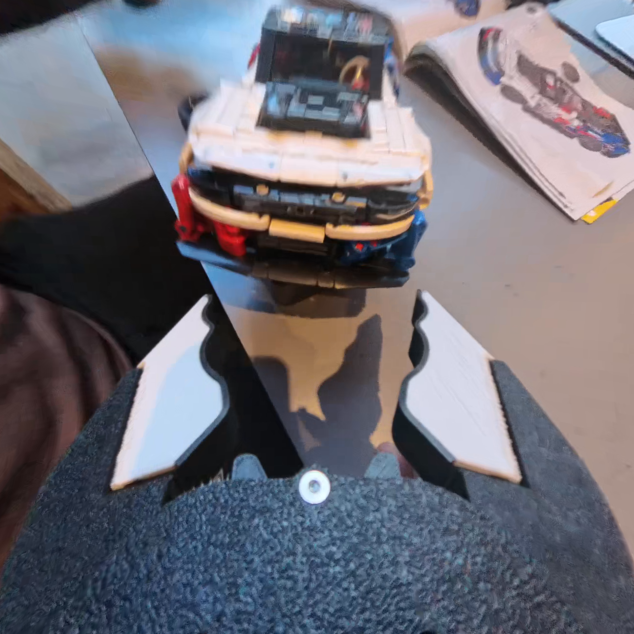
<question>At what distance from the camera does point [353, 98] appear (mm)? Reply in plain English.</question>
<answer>The distance from the camera to point [353, 98] is 139 mm.</answer>
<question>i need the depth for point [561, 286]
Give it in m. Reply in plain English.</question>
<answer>In this image, the depth of point [561, 286] is roughly 0.222 m.</answer>
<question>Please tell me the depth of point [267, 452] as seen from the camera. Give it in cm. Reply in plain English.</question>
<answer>Relative to the camera, point [267, 452] sits at a depth of 17.0 cm.</answer>
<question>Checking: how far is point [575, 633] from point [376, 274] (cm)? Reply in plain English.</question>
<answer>The segment joining point [575, 633] and point [376, 274] has a length of 12.6 cm.</answer>
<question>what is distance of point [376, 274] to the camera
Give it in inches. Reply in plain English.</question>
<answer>From where the picture was taken, point [376, 274] is about 5.7 in away.</answer>
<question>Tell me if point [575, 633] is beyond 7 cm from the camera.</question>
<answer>no</answer>
